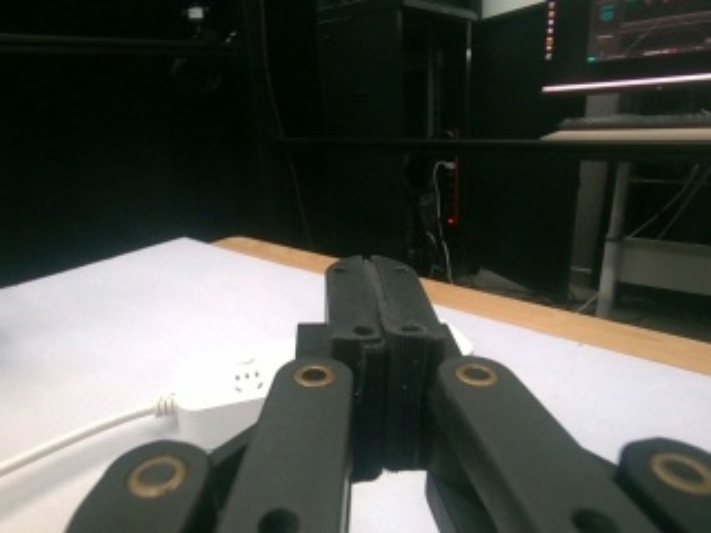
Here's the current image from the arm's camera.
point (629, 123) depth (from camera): 4.4 feet
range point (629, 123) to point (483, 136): 2.8 feet
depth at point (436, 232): 7.2 feet
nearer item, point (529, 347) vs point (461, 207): Point (529, 347)
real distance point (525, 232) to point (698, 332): 2.3 feet
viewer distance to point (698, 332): 5.8 feet
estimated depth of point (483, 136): 7.1 feet
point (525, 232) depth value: 7.1 feet
